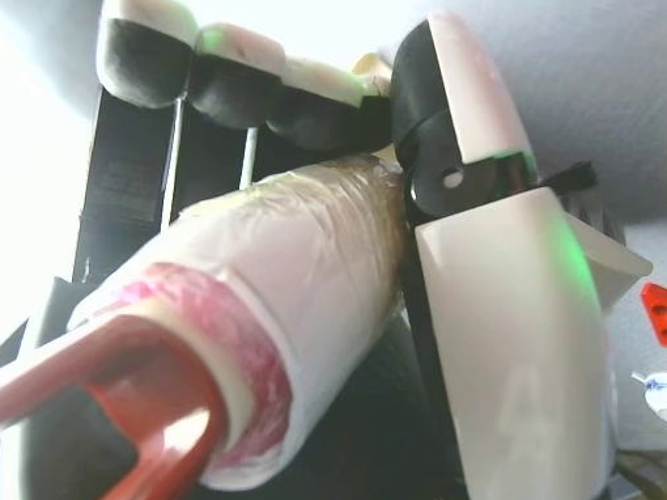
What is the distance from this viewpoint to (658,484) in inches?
16.11

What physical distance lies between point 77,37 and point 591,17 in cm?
33.7

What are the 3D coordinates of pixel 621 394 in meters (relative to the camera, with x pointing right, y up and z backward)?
(0.244, -0.122, -0.339)

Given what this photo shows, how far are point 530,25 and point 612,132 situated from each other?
55 mm

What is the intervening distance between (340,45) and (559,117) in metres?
0.113

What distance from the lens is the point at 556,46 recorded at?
0.502ft

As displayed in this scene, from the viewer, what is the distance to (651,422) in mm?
342

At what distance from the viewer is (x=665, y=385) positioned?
10.51 inches

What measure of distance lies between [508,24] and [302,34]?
11.3 cm

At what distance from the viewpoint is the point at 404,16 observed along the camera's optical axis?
182 millimetres

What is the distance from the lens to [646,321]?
0.245 metres

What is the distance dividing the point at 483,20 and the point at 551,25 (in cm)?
2.6

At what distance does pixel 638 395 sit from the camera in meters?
0.321

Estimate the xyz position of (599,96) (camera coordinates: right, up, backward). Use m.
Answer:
(0.102, 0.059, -0.158)

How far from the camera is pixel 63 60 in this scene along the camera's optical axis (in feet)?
1.001

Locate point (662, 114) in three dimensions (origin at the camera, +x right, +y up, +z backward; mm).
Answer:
(120, 50, -149)

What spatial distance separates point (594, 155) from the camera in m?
0.179
